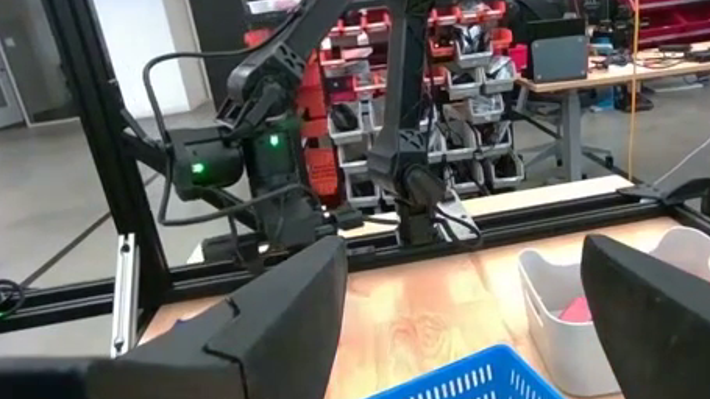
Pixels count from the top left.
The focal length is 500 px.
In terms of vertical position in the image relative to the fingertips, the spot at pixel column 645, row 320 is further down.
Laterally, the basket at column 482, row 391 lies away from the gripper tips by 1.9 inches to the right.
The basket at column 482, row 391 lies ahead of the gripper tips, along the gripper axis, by 9.1 inches.
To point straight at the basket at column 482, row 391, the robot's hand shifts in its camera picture down.
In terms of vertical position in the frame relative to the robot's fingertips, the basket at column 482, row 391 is further down.
